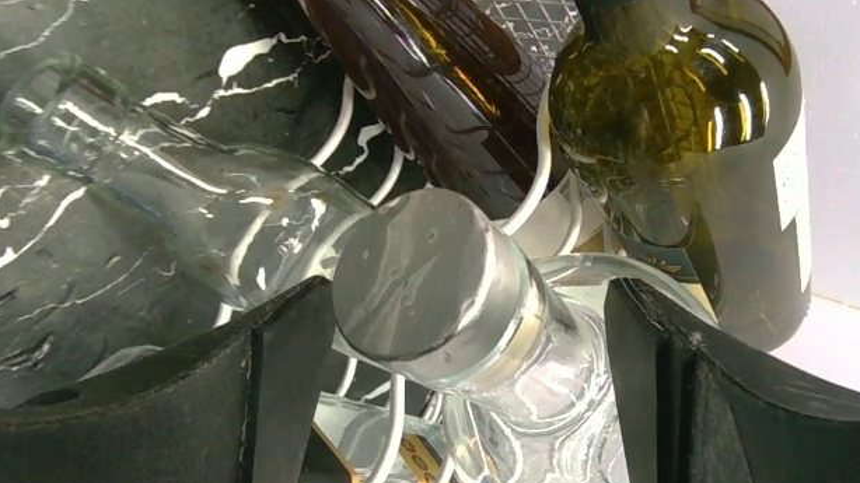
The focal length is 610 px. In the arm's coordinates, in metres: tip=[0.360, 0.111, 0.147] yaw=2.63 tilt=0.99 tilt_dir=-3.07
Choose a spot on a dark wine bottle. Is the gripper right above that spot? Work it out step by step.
Dark wine bottle: pixel (677, 88)
Spot straight below the gripper: (470, 289)
Gap right in the picture ≈ 0.056 m
Gap up in the picture ≈ 0.044 m
Picture right, in the arm's axes = (cos(yaw), sin(yaw)) = (cos(2.63), sin(2.63)) = (-0.872, 0.490)
Picture up, in the arm's axes = (-sin(yaw), cos(yaw)) = (-0.490, -0.872)
Move = gap right * picture right + gap up * picture up = 0.056 * (-0.872, 0.490) + 0.044 * (-0.490, -0.872) = (-0.070, -0.011) m
Goal = tip + move = (0.360, 0.111) + (-0.070, -0.011) = (0.290, 0.100) m
Distance to move = sqrt((-0.070)^2 + (-0.011)^2) = 0.071 m
Lined up (within 0.02 m)? 0.071 >= 0.02, so no
